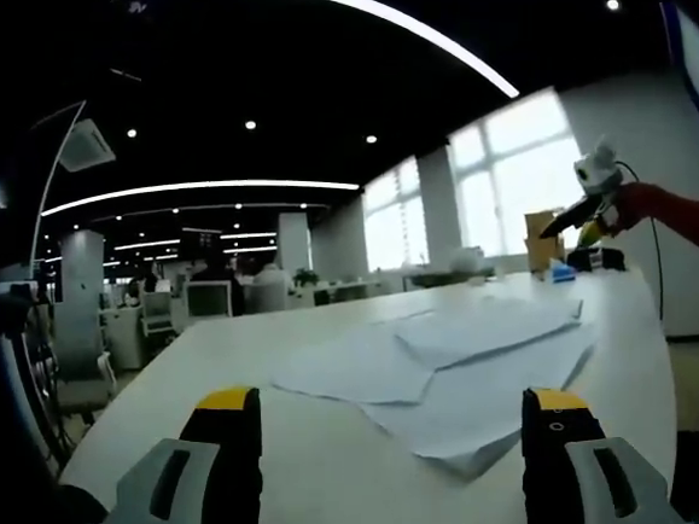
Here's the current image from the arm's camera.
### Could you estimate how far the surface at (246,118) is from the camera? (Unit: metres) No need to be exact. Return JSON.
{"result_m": 2.88}

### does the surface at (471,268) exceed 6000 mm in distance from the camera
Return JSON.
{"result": false}

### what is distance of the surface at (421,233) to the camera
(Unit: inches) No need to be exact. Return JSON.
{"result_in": 147}

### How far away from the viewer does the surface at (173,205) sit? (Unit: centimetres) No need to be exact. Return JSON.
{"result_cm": 434}

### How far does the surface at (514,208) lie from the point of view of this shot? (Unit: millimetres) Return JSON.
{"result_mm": 2326}

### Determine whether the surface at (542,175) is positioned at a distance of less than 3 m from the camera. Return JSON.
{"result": true}

